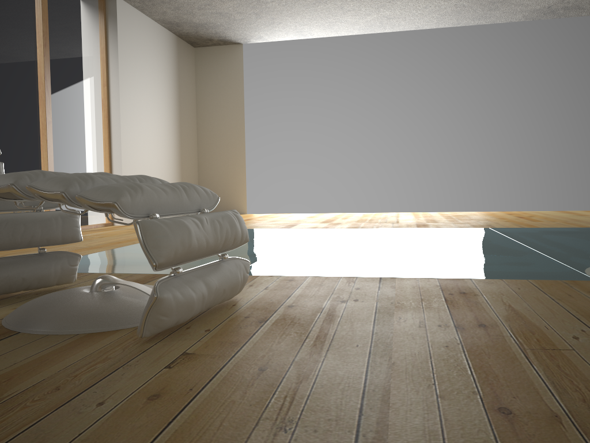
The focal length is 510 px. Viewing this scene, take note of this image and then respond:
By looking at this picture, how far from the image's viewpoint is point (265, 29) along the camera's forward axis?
6.68 meters

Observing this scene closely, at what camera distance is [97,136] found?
533 cm

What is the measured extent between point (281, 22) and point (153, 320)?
5.81 meters

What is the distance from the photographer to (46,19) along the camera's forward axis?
454 cm

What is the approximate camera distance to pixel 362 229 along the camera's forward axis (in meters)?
4.40

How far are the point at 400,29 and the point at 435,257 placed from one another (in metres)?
5.02

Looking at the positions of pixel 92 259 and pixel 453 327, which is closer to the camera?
pixel 453 327

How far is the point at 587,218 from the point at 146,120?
490 centimetres

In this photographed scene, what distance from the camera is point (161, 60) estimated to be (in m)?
6.43

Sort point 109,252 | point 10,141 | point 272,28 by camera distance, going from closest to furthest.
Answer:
point 109,252, point 10,141, point 272,28

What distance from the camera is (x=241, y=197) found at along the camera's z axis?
744 cm

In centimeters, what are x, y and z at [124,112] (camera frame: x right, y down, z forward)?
(-186, -102, 557)

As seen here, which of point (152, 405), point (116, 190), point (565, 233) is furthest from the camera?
point (565, 233)

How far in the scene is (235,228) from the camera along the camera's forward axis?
160cm

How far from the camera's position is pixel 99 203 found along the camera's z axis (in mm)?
1259

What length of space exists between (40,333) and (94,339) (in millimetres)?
176

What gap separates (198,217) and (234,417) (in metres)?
0.72

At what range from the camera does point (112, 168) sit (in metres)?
5.52

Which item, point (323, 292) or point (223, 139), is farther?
point (223, 139)

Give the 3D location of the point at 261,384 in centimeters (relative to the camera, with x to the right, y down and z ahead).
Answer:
(-6, 34, 97)

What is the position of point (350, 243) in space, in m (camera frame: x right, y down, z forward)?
(0.36, 0.24, 3.35)

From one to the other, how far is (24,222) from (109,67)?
163 inches

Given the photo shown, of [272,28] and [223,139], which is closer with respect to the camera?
[272,28]
